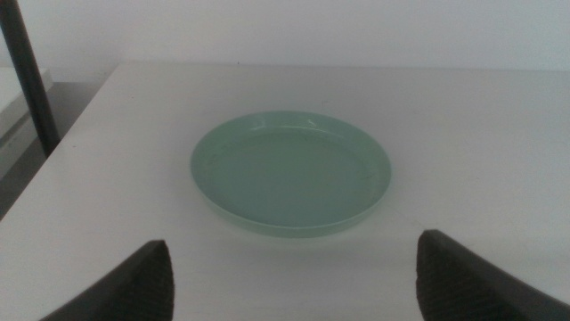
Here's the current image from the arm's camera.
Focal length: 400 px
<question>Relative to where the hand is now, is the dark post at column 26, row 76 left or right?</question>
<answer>Left.</answer>
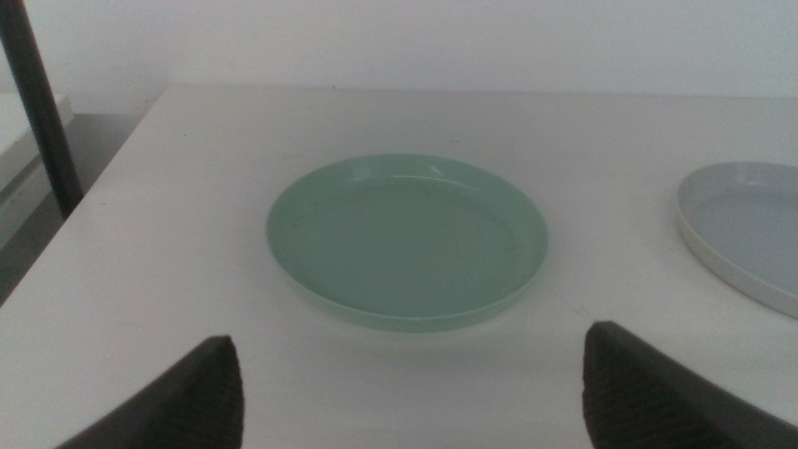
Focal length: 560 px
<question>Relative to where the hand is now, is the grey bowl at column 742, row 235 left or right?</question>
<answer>Right.</answer>
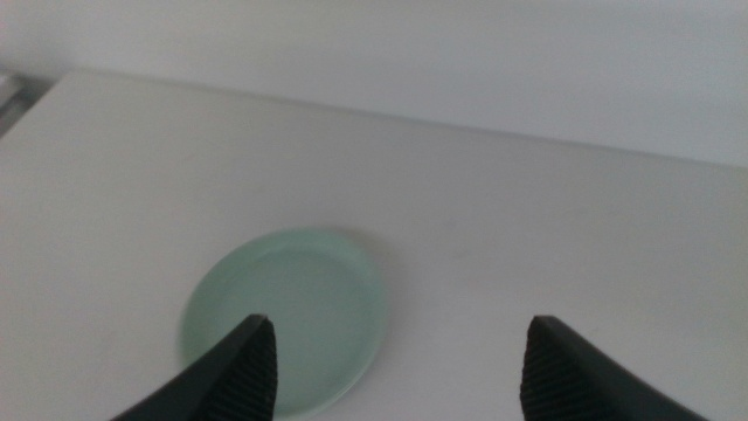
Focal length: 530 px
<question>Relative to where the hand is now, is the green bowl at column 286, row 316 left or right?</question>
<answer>Left.</answer>
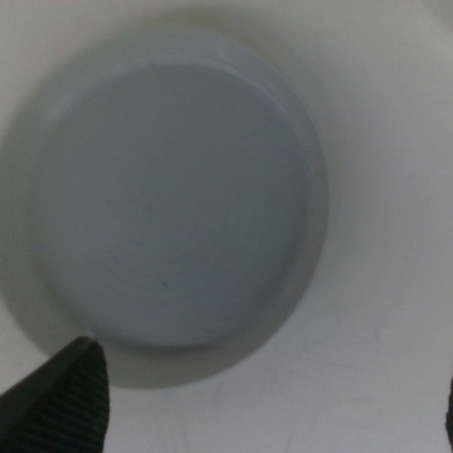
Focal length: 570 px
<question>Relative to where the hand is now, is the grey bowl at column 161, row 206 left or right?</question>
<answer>Left.</answer>
